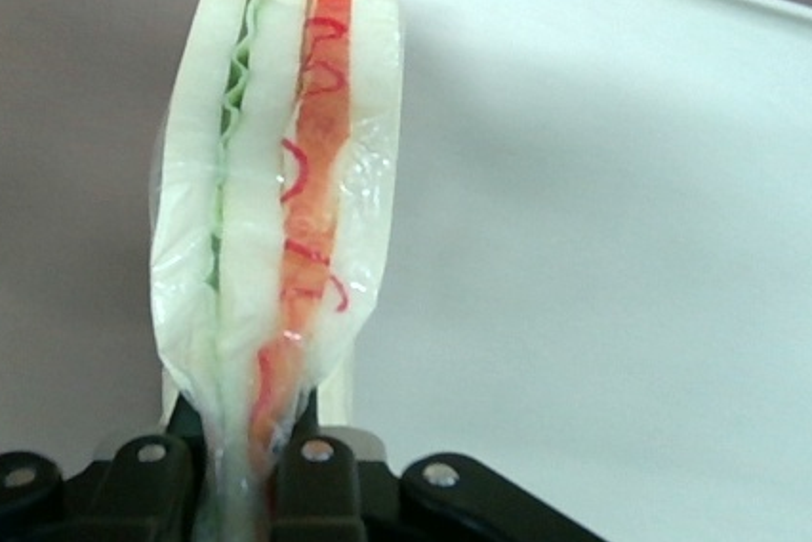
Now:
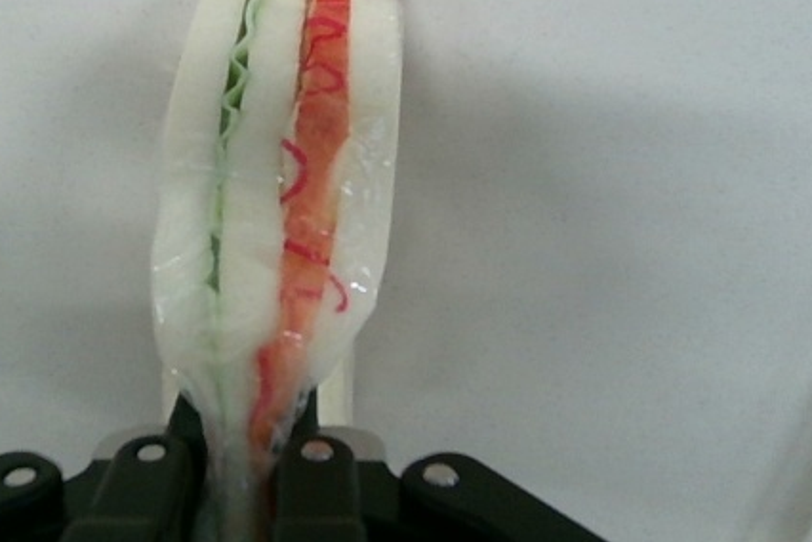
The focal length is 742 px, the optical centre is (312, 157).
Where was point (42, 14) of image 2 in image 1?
[577, 194]
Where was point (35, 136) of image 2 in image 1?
[549, 277]
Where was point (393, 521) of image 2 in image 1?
on the gripper
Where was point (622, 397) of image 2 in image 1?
out of view
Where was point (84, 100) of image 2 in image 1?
[593, 254]
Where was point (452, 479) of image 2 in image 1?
on the gripper
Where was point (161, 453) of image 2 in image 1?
on the gripper
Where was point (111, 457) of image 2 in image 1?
on the gripper
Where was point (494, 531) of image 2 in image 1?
on the gripper
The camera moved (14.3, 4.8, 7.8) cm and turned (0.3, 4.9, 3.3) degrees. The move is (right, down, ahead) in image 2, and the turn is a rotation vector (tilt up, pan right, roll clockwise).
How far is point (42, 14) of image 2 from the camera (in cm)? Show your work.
Same point in image 1: (577, 194)
Lens distortion: small
Corrected for the turn = (577, 194) rotated by (-0.3, -4.9, -3.3) degrees = (509, 184)
Shift in x = 509 - 42 = 467 px
Pixels from centre = 509 - 312 = 197 px
Depth = (focal length * move right - pixels from centre * move ahead) / shift = (742 * 14.3 - 197 * 7.8) / 467 = (10610.6 - 1536.6) / 467 = 9074 / 467 = 19.4 cm
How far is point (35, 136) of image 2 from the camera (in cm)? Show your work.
Same point in image 1: (549, 277)
Lens distortion: small
Corrected for the turn = (549, 277) rotated by (-0.3, -4.9, -3.3) degrees = (487, 266)
Shift in x = 487 - 35 = 452 px
Pixels from centre = 487 - 312 = 175 px
Depth = (focal length * move right - pixels from centre * move ahead) / shift = (742 * 14.3 - 175 * 7.8) / 452 = (10610.6 - 1365) / 452 = 9245.6 / 452 = 20.5 cm
